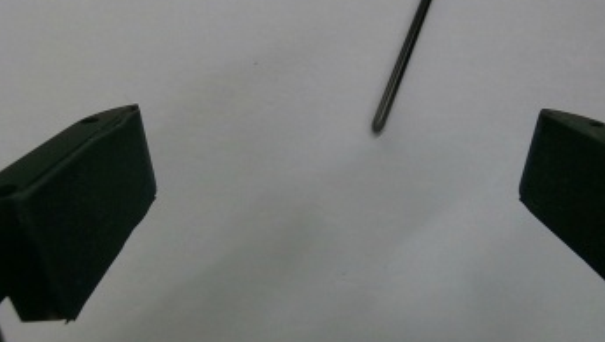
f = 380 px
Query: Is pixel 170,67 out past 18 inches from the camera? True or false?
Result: false
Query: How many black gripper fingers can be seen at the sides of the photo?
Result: Two
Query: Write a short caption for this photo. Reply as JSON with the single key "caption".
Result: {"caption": "A thin dark rod on a pale surface, seen between two black gripper fingers"}
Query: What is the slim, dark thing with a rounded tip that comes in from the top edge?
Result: A thin dark rod
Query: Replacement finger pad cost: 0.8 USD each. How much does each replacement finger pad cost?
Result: 0.8 USD
